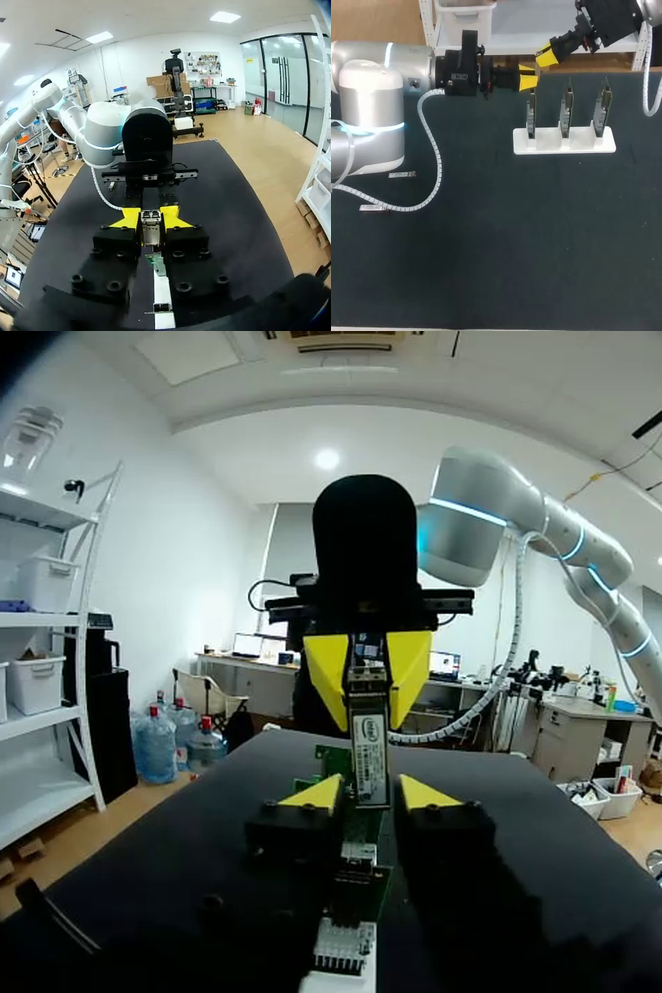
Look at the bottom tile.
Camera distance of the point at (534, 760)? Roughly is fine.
About 1.70m.
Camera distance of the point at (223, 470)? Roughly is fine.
About 2.34m.
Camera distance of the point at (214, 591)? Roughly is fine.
About 2.80m.
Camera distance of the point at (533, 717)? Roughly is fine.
About 1.84m.
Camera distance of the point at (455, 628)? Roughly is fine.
About 2.85m.
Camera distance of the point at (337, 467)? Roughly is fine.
About 2.24m.
